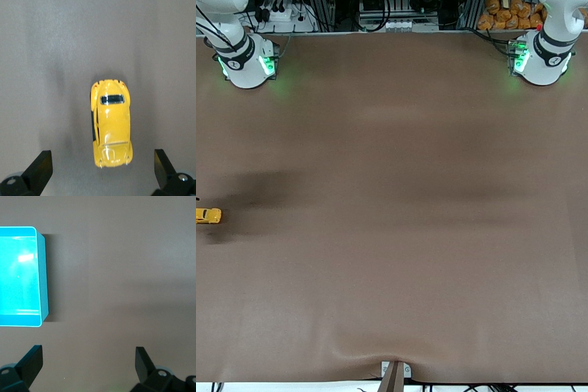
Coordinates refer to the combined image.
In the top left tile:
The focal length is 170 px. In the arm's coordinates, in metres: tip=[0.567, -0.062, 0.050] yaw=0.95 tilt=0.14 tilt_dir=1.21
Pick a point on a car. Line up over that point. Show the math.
Car: at (111, 123)
Where the gripper would land: (101, 140)
Gap right in the picture: about 0.011 m
Gap up in the picture: about 0.019 m
Picture right, in the arm's axes = (cos(yaw), sin(yaw)) = (cos(0.95), sin(0.95)) = (0.582, 0.813)
Picture up, in the arm's axes = (-sin(yaw), cos(yaw)) = (-0.813, 0.582)
Move = gap right * picture right + gap up * picture up = 0.011 * (0.582, 0.813) + 0.019 * (-0.813, 0.582) = (-0.009, 0.020) m
New position = tip + move = (0.567, -0.062) + (-0.009, 0.020) = (0.558, -0.042) m
Distance to move = sqrt((-0.009)^2 + 0.020^2) = 0.022 m
Lined up before moving (within 0.02 m)? 0.022 >= 0.02, so no
